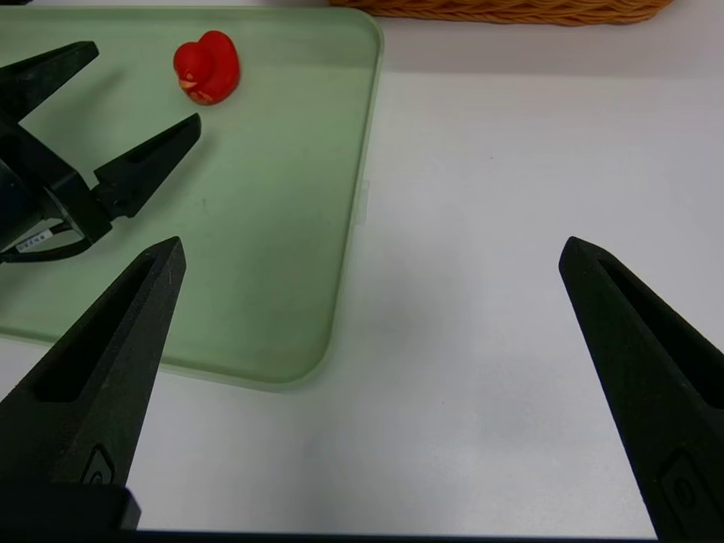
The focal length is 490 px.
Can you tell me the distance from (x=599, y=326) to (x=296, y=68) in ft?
1.033

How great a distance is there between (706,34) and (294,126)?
274mm

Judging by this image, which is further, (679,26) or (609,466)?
(679,26)

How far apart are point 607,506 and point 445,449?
8.5 centimetres

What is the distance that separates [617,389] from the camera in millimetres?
93

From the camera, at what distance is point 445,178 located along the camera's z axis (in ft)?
1.054

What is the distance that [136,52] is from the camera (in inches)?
14.79

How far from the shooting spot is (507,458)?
272 millimetres

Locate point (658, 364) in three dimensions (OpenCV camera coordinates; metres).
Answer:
(0.047, 0.015, 0.080)

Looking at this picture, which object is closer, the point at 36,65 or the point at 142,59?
the point at 36,65

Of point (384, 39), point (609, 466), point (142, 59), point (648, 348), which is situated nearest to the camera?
point (648, 348)

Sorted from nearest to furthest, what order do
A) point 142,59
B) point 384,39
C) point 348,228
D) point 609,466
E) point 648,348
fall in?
1. point 648,348
2. point 609,466
3. point 348,228
4. point 384,39
5. point 142,59

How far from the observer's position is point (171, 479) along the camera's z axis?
0.944ft

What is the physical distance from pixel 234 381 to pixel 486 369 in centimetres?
15.0

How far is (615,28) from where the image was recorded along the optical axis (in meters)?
0.338

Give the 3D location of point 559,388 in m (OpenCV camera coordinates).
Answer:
(0.109, 0.065, 0.279)

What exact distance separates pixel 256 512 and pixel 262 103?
10.66 inches

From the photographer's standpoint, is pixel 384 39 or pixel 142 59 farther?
pixel 142 59

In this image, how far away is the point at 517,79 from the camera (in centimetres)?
33.6

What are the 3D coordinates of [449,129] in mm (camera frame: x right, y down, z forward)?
(58, -95, 331)

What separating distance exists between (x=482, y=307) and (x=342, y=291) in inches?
3.33

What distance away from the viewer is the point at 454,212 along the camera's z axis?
1.031 feet

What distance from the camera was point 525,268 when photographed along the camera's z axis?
0.300 metres
